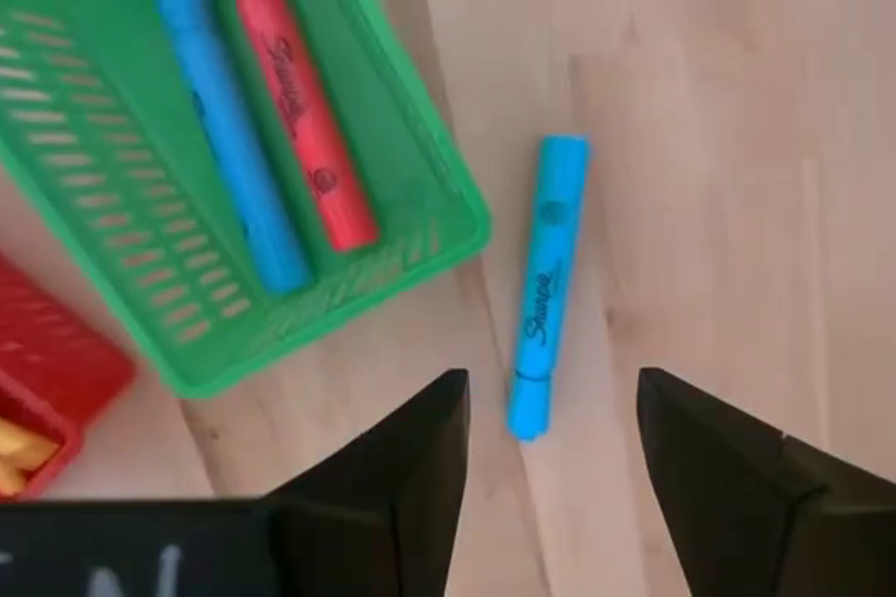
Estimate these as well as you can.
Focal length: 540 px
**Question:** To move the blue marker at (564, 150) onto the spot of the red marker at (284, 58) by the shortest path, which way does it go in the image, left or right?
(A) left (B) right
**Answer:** (A) left

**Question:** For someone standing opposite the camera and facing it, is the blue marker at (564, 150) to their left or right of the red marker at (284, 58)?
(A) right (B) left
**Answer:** (B) left

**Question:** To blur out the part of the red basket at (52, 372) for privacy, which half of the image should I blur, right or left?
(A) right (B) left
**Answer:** (B) left

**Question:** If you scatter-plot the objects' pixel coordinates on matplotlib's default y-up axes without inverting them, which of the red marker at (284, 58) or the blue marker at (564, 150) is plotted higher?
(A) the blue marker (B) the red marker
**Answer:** (A) the blue marker

